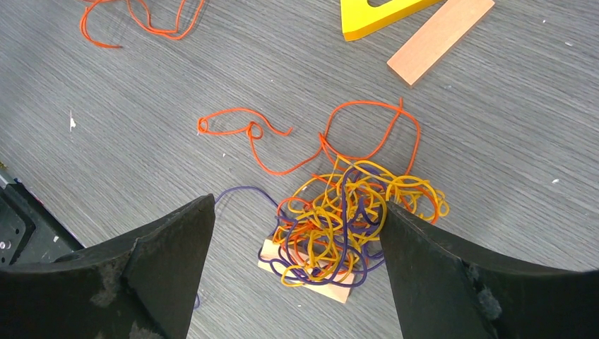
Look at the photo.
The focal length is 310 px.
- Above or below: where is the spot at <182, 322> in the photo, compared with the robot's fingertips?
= below
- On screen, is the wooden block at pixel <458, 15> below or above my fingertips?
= above
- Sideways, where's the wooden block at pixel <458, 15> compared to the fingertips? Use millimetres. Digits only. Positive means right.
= 112
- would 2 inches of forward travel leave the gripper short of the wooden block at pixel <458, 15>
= yes
